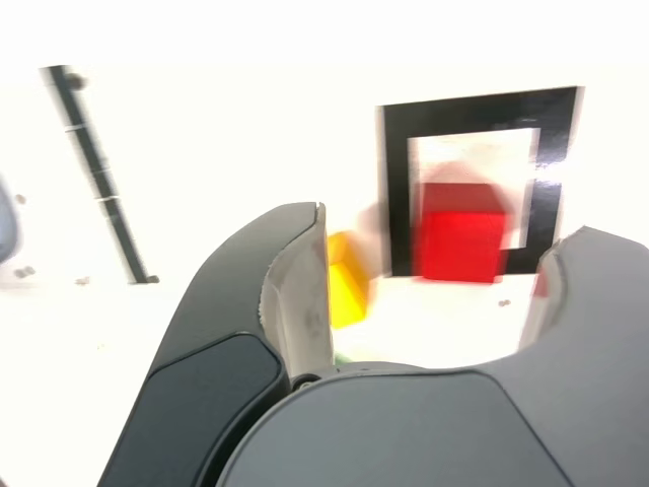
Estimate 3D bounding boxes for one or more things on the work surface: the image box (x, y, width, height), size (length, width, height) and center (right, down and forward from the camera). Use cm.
red cube: [415, 183, 92, 100]; [4.2, 4.2, 4.2]; [7.0, -0.8, 21.3] cm

